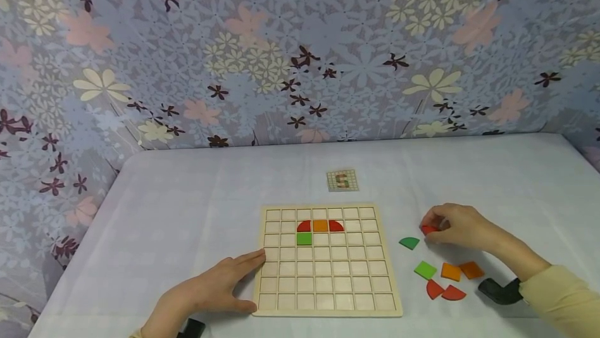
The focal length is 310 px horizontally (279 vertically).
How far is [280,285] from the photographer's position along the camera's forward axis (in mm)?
482

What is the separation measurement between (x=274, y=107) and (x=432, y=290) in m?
0.462

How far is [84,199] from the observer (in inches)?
23.18

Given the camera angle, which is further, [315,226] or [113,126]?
[113,126]

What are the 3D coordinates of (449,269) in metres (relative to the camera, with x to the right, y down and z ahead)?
(0.235, 0.177, 0.492)

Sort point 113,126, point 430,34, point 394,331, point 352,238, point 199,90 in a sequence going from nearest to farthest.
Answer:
point 394,331
point 430,34
point 352,238
point 199,90
point 113,126

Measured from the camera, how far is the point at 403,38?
0.477 meters

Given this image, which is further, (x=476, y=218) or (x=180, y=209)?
(x=180, y=209)

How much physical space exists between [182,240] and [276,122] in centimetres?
33.7

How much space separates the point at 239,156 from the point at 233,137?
2.00 inches

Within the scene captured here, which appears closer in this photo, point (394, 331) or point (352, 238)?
point (394, 331)

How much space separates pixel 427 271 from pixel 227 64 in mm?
512

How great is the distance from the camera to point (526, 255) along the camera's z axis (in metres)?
0.400

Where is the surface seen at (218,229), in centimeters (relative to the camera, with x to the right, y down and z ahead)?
(-15.4, 12.8, 56.6)

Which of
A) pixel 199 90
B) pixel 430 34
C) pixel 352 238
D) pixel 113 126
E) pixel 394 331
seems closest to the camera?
pixel 394 331

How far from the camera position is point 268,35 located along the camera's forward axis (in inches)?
19.58

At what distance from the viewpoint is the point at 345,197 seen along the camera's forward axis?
24.09 inches

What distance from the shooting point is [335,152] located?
2.367 ft

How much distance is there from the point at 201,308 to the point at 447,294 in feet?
1.178

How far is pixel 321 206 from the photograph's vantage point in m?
0.596

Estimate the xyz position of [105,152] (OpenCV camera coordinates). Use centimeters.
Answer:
(-43.5, -4.2, 66.0)

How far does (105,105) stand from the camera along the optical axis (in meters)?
0.625

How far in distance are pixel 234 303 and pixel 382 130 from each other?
509 millimetres
